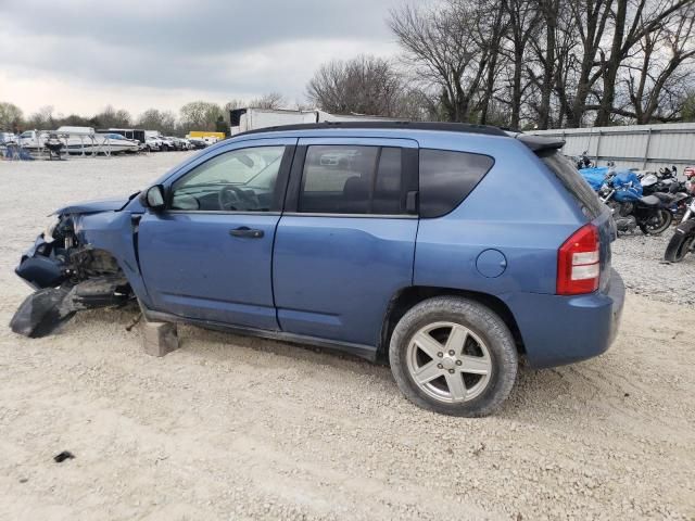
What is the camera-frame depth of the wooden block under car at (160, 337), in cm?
404.7
